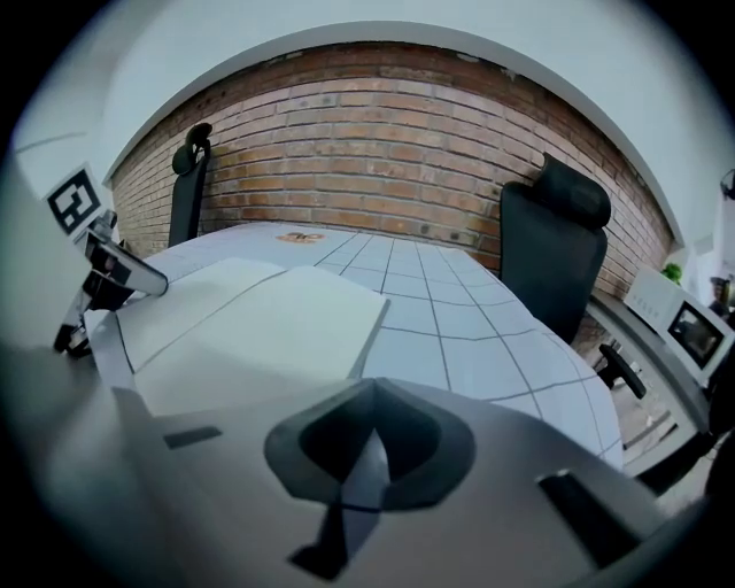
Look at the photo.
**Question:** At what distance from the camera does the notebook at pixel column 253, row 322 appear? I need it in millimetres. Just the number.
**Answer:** 142

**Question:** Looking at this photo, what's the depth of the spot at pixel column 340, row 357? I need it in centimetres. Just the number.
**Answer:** 12.6

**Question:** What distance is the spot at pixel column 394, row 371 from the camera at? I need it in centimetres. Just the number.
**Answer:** 12.5

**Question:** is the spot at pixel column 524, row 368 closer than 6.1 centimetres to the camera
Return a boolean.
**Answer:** False

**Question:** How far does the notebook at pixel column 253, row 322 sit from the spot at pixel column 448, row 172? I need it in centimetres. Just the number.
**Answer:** 63.1

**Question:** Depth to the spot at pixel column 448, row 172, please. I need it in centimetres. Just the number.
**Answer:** 46.6

